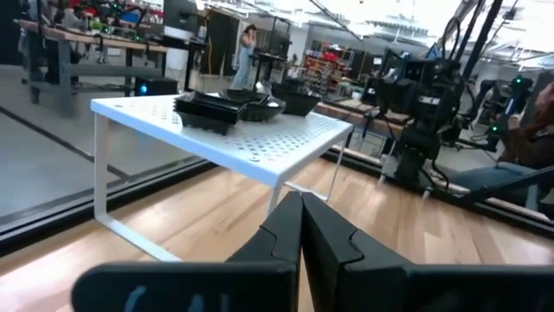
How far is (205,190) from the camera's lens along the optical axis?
47.7 cm

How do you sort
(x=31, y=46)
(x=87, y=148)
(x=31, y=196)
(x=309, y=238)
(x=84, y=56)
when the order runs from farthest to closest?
(x=84, y=56) → (x=31, y=46) → (x=87, y=148) → (x=31, y=196) → (x=309, y=238)

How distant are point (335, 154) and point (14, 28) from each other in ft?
15.799

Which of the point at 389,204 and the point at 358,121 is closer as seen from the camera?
the point at 389,204

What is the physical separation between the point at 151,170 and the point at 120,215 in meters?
2.077

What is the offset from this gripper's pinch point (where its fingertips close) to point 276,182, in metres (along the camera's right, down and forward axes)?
(-0.012, 0.000, 0.112)

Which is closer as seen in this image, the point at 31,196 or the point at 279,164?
the point at 279,164

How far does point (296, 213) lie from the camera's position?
0.276 ft

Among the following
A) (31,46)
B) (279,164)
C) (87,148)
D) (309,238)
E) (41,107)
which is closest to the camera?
(309,238)

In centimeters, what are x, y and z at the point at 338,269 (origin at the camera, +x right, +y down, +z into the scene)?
(1.3, 2.5, 6.3)

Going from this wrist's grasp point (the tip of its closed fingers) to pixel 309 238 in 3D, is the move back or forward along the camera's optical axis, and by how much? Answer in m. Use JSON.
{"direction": "back", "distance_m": 0.024}

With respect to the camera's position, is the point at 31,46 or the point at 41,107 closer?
the point at 41,107

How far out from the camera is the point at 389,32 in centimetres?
375.5

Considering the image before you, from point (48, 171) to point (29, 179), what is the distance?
14.7cm

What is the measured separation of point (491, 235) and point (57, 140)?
3017 mm

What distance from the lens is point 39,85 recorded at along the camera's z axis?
3388 mm

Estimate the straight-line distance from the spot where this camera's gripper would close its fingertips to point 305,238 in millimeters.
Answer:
23

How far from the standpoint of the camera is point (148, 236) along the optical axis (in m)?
0.341

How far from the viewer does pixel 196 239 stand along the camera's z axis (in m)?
0.356

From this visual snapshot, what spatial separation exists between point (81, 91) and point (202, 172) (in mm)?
4083

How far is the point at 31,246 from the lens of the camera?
0.944 ft

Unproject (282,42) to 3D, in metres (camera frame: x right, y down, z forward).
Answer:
(0.055, -1.723, 4.134)

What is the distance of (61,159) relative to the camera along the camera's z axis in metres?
2.121

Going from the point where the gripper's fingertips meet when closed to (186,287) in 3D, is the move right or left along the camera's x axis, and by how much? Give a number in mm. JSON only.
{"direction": "left", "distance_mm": 22}

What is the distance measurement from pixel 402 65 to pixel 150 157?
7.797ft

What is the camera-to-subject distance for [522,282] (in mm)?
36

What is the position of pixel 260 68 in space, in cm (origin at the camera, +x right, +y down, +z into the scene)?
(-27.6, -138.2, 431.5)
